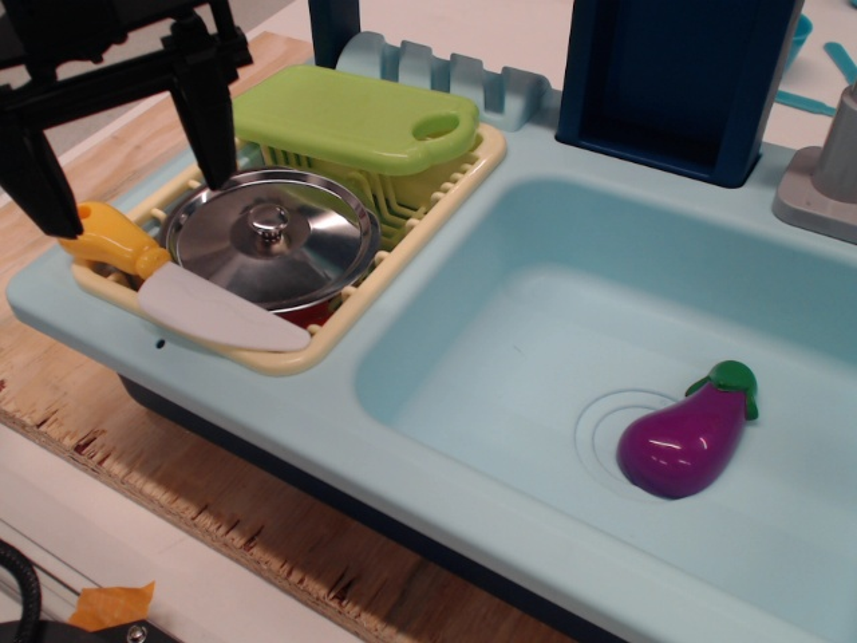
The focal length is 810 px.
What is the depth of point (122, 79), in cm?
26.0
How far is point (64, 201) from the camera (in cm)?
28.2
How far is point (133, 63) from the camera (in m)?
0.264
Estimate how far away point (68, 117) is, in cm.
26.1
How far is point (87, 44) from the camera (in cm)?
24.0
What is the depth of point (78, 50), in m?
0.240
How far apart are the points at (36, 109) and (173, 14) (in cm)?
5.3
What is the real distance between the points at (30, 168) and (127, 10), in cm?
5.8
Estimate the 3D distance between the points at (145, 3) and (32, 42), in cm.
3.6
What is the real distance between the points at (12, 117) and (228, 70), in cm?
6.8
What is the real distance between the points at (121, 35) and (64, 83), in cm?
2.9
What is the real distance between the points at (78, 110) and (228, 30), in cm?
5.5
